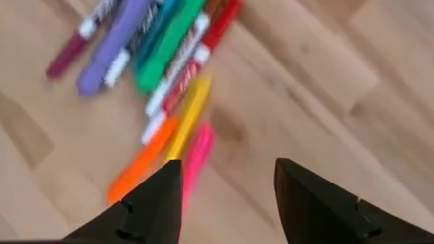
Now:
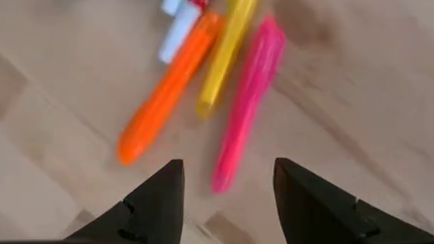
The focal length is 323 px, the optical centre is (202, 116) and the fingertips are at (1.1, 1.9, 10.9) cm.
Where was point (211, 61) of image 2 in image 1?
[171, 145]
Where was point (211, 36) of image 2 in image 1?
[172, 131]
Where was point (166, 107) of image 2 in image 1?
[141, 171]
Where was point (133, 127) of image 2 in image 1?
[118, 182]
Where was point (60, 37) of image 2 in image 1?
[80, 122]
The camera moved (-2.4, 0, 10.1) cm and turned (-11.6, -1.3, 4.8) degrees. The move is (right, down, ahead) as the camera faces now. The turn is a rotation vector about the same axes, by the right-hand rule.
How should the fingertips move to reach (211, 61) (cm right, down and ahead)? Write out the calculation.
Same point in image 1: (171, 145)
Lens distortion: small
With the camera's turn undone = (171, 145) rotated by (11.6, 1.3, -4.8) degrees = (178, 82)
Shift in x = 178 − 211 = -33 px
Pixels from centre = 178 − 202 = -24 px
Depth = (focal length × move right − pixels from centre × move ahead) / shift = (323 × (-2.4) − (-24) × 10.1) / (-33) = (-775.2 − (-242.4)) / (-33) = -532.8 / (-33) = 16.1 cm
Right of the camera = (x − centre x) × depth / focal length = (211 − 202) × 16.1 / 323 = 0.4 cm
Down from the camera = (y − centre y) × depth / focal length = (61 − 116) × 16.1 / 323 = -2.7 cm
From the fingertips = (right, down, depth) − fingertips = (0.4, -2.7, 16.1) − (1.1, 1.9, 10.9) = (-0.7, -4.6, 5.2) cm
If I closed now, would that point be between the fingertips? no
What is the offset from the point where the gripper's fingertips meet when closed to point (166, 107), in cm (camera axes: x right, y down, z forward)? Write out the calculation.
Same point in image 1: (141, 171)
Lens distortion: small, but there's too little parallax to triangulate reliably
Depth ≈ 16.1 cm
Right of the camera = (x − centre x) × depth / focal length = (166 − 202) × 16.1 / 323 = -1.8 cm
Down from the camera = (y − centre y) × depth / focal length = (107 − 116) × 16.1 / 323 = -0.4 cm
From the fingertips = (right, down, depth) − fingertips = (-1.8, -0.4, 16.1) − (1.1, 1.9, 10.9) = (-2.9, -2.3, 5.2) cm
If I closed now, would that point be between the fingertips? no
